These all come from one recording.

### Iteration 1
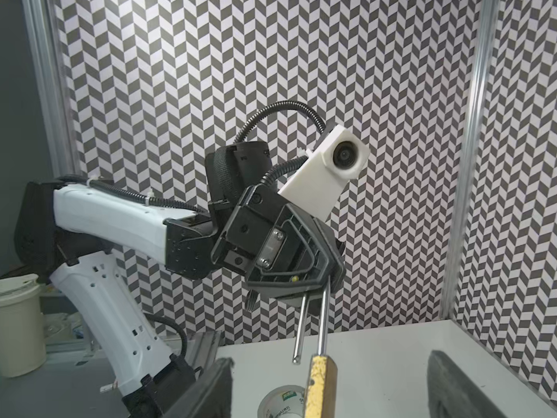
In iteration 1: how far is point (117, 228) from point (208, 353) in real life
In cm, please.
44.4

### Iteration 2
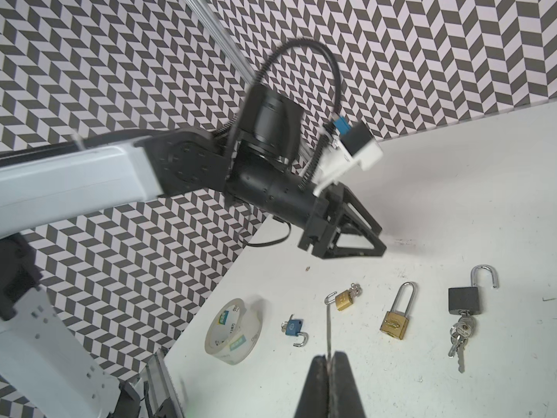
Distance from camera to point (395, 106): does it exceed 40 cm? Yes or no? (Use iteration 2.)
Yes
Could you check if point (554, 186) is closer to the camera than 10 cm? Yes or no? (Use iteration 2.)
No
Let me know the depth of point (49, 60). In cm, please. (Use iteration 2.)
66.5
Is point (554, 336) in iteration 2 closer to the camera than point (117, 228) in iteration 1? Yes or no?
Yes
